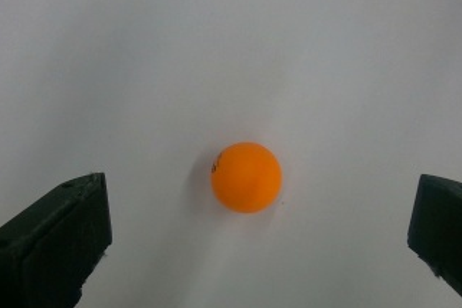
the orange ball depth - 16.6 centimeters
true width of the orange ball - 3.8 centimeters
